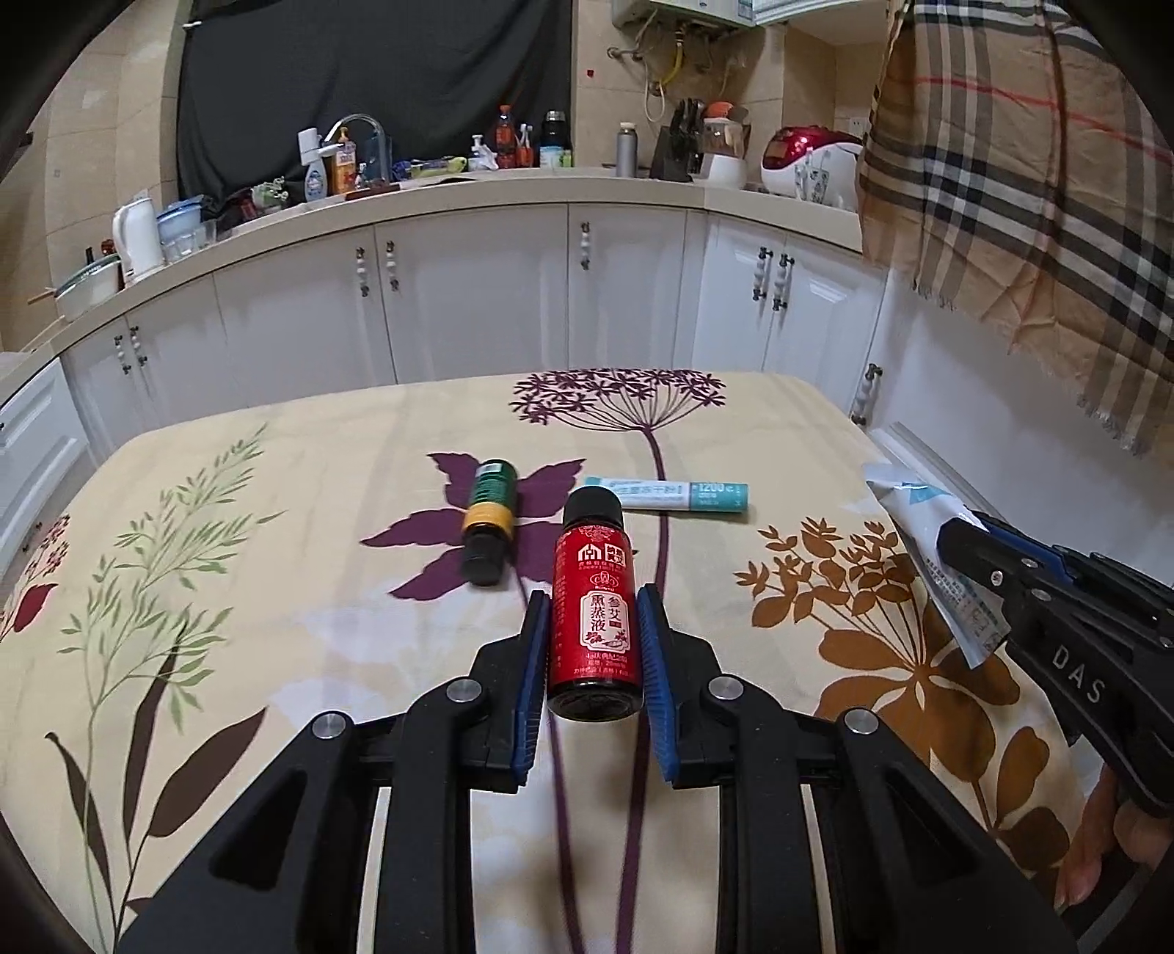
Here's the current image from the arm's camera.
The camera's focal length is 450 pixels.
**Before I do anything, I need to know how wide the small red bottle at x=593, y=684 is. Round it. Say it as you would aloud.**
Two centimetres

**What's the z-distance of the small red bottle at x=593, y=684 from the camera? Round it. Say it as you would aloud.**
Nine centimetres

